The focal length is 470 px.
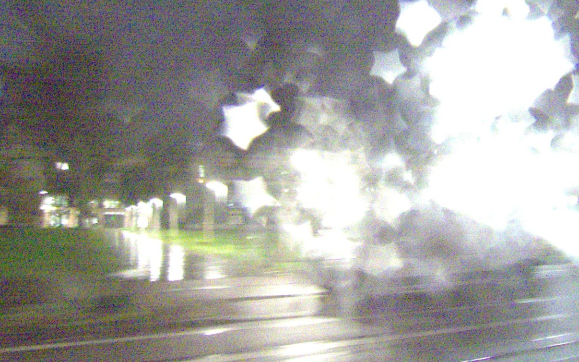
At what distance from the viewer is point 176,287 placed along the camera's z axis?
10.7m

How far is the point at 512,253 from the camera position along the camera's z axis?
11043 mm

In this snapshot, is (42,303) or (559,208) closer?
(42,303)

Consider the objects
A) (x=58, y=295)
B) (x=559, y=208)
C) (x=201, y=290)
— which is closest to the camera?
(x=58, y=295)

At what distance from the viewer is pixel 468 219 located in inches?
415

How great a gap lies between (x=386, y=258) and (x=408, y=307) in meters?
1.14

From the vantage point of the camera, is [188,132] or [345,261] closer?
[345,261]

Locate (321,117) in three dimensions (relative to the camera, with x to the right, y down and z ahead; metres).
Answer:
(1.20, -2.24, 17.62)

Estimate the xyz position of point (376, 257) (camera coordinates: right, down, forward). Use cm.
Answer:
(180, 151, 954)

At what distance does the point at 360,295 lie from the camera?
31.0 ft

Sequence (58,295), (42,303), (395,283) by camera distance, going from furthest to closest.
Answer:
1. (395,283)
2. (58,295)
3. (42,303)

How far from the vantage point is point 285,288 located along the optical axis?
1076 cm

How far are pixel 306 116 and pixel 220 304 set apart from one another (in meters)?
9.88

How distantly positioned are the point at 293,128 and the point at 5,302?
1128cm

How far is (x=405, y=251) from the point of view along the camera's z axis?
9828 mm

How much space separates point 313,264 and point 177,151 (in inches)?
977

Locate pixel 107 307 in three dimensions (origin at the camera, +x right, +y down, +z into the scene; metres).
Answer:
(-2.99, 2.01, 8.02)

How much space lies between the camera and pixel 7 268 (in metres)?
12.6

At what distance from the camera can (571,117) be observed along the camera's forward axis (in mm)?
14080

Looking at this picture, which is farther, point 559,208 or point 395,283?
point 559,208

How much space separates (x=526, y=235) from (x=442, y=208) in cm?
274

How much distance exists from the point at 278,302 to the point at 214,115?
15118mm

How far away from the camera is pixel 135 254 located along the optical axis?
19207 millimetres
